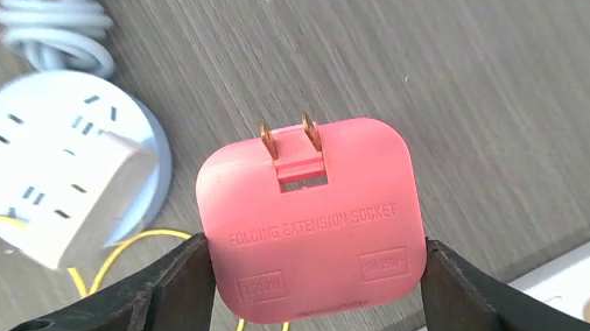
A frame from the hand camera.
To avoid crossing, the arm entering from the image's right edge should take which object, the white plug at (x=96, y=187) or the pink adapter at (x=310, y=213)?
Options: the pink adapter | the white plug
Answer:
the pink adapter
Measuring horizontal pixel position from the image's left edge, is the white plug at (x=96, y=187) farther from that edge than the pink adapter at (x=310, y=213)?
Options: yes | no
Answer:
no
